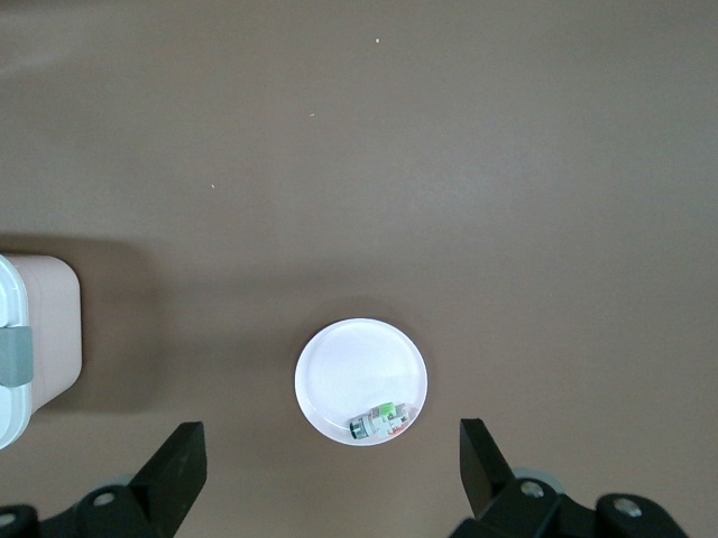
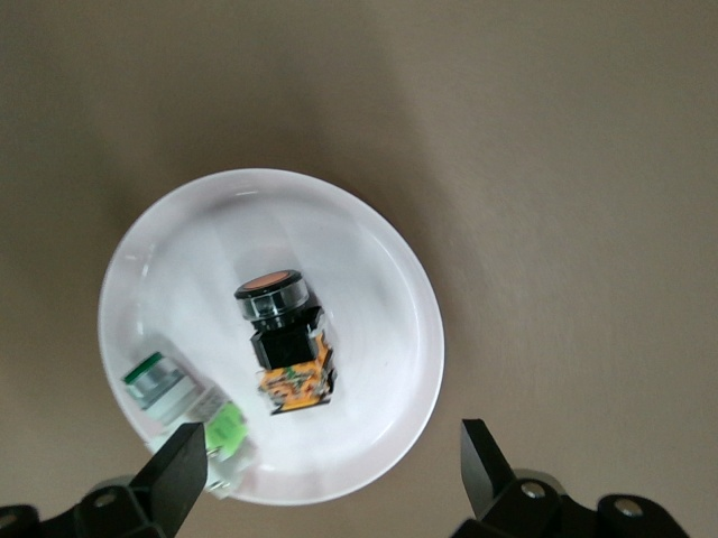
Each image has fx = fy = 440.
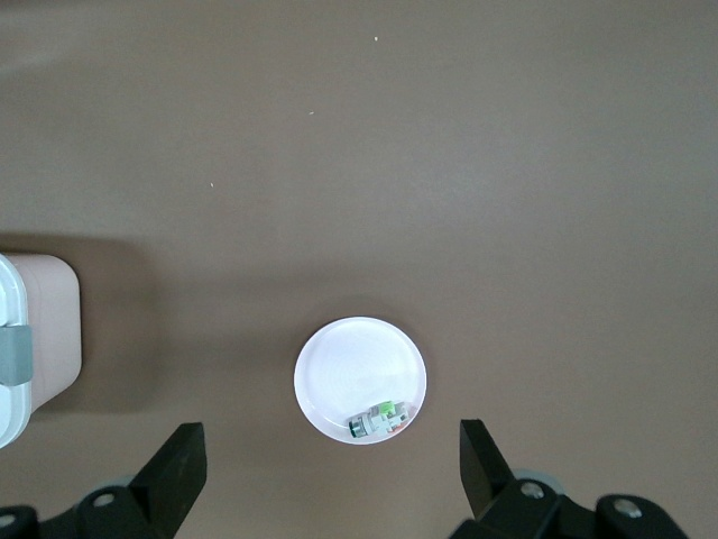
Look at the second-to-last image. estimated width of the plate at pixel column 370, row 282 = 18.3cm
